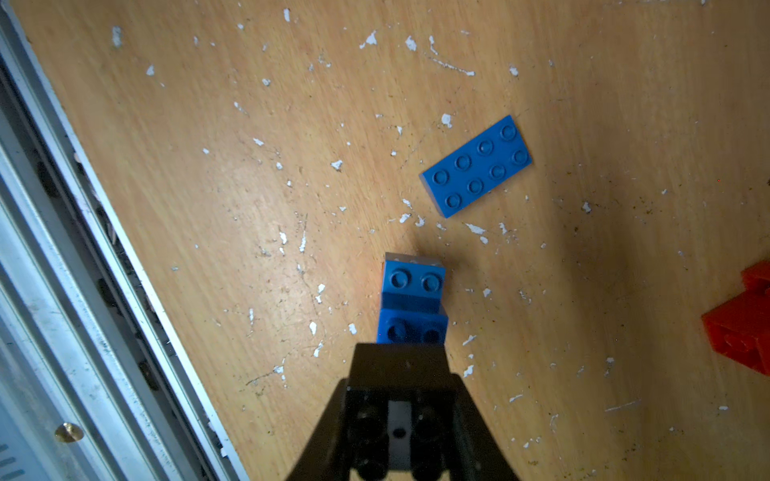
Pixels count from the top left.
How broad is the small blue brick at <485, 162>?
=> about 3.1 centimeters
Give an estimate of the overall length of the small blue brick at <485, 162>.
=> about 6.3 centimeters
